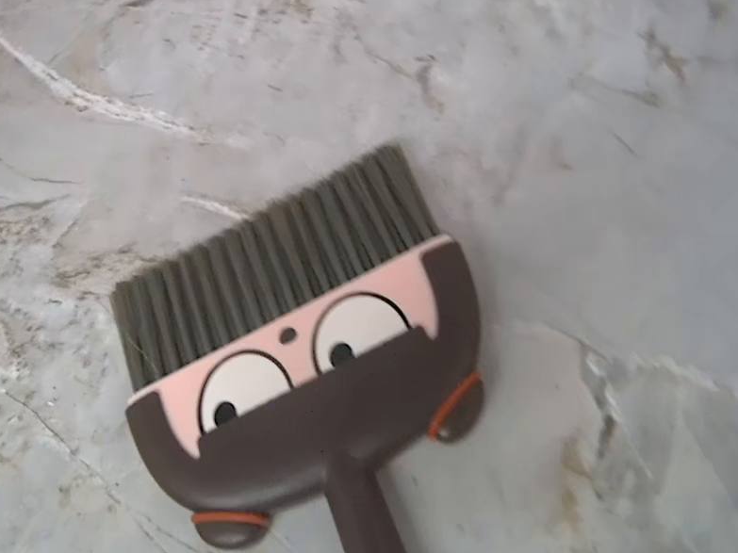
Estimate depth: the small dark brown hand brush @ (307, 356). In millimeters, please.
Approximately 254 mm.
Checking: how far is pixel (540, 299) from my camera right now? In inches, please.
Approximately 10.4 in.
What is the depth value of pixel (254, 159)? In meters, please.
Approximately 0.310 m.
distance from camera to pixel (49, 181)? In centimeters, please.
Approximately 32.8 cm.
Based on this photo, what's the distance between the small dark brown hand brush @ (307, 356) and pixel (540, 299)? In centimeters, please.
Approximately 9.7 cm.
